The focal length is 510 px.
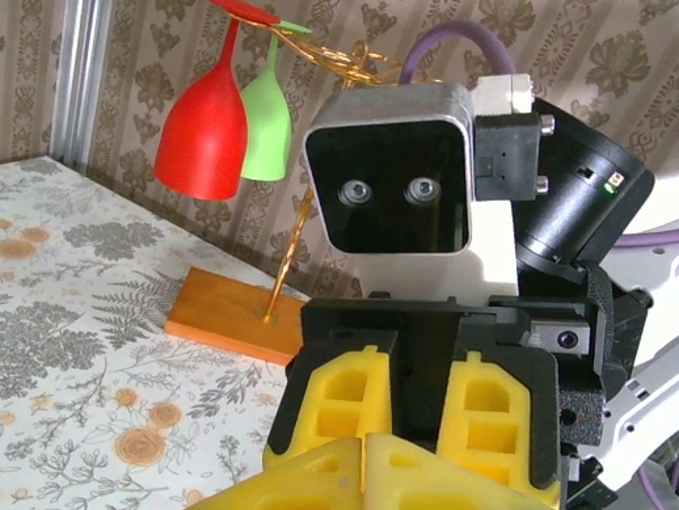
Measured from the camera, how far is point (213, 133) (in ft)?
1.52

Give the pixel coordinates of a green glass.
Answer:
(268, 125)

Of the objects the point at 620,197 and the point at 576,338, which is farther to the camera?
the point at 620,197

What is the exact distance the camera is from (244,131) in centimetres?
48.6

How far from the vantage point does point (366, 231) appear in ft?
0.49

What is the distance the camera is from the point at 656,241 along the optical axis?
0.30m

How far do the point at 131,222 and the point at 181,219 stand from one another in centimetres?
11.2

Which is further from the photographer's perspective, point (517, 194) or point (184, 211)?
point (184, 211)

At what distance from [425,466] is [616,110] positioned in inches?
25.39

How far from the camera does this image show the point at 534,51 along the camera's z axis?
60.8 centimetres

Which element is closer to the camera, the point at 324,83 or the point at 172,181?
the point at 172,181

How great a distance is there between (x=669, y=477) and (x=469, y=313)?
71.4 centimetres

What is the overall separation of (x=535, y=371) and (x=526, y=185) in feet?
0.16

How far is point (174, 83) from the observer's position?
765 mm

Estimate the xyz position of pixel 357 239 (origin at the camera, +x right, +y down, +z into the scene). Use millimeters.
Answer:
(5, -5, 154)

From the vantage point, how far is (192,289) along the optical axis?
618 mm

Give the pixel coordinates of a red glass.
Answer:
(203, 125)

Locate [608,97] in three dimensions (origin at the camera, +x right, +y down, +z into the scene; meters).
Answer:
(0.319, -0.186, 0.598)

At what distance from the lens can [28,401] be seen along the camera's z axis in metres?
0.43
